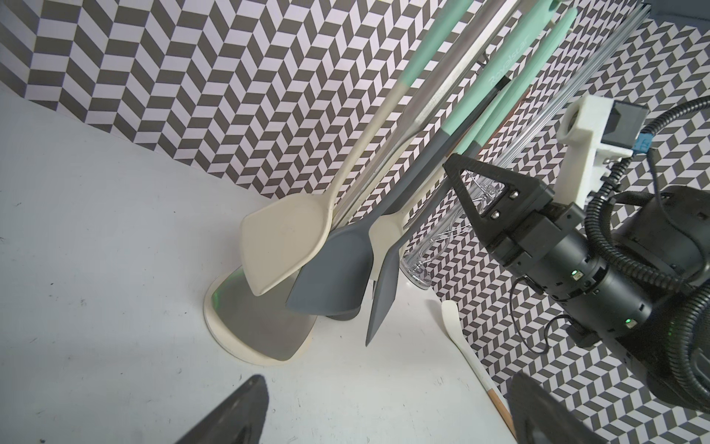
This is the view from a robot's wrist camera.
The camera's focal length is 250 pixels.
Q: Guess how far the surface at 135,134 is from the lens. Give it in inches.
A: 14.9 inches
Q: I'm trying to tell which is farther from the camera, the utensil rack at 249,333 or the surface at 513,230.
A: the utensil rack at 249,333
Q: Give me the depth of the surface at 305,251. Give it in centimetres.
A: 22.1 centimetres
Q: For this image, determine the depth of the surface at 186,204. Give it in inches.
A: 14.5 inches
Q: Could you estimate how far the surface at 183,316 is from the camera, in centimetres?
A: 25.9 centimetres
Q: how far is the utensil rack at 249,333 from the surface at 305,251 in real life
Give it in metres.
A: 0.123 metres
